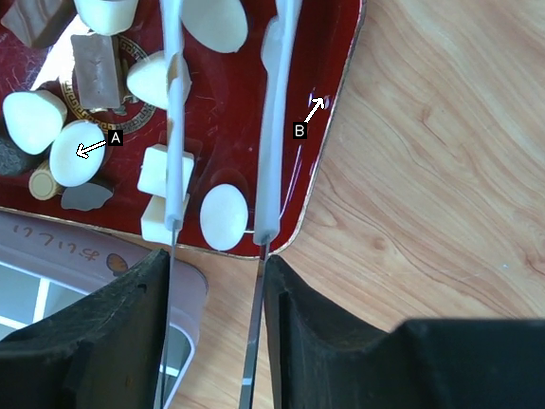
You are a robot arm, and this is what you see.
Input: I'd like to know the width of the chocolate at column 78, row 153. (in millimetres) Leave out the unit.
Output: 27
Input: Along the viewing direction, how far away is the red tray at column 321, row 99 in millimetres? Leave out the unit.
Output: 215
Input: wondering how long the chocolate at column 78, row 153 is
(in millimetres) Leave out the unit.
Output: 40
